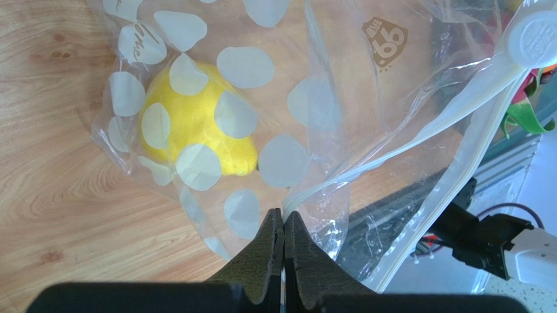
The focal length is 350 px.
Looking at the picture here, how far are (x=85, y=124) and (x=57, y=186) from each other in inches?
2.17

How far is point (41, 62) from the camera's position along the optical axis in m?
0.234

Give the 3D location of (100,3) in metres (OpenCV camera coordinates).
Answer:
(-0.115, -0.099, 0.234)

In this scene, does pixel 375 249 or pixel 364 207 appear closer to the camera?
pixel 364 207

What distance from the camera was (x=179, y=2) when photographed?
0.862ft

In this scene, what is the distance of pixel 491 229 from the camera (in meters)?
0.485

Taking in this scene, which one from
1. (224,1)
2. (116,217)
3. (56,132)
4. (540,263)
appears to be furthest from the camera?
(540,263)

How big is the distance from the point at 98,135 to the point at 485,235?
494 millimetres

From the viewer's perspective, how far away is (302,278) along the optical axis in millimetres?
77

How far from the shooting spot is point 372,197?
1.616 ft

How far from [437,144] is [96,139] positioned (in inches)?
17.71

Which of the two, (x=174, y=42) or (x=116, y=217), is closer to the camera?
(x=174, y=42)

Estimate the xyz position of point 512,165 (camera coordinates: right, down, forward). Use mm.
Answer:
(468, 18, 688)

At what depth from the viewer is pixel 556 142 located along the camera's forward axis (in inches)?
26.81

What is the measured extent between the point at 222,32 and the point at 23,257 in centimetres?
24.2

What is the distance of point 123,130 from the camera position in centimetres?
27.1

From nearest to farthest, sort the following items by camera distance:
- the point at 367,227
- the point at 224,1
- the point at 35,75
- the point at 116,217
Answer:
the point at 35,75 → the point at 224,1 → the point at 116,217 → the point at 367,227

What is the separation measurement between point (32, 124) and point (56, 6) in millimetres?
81

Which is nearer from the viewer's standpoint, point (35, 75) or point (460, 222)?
point (35, 75)

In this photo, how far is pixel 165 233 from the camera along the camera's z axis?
34.1cm

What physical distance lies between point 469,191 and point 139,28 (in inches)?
23.34

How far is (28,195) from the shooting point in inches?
10.35

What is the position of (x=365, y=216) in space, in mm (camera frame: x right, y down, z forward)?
(127, 88, 506)
